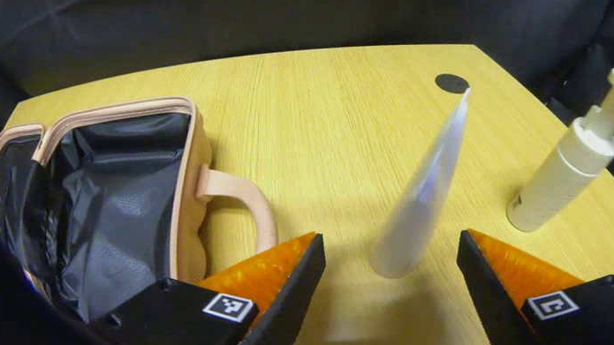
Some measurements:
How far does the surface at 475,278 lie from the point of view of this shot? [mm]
103 mm
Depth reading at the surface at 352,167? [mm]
282 mm
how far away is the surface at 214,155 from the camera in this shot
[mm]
312 mm
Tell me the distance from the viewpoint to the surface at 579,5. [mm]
286 mm
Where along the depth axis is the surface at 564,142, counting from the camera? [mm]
136 mm
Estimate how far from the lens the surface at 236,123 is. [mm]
338 mm
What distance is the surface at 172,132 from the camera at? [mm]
269 mm
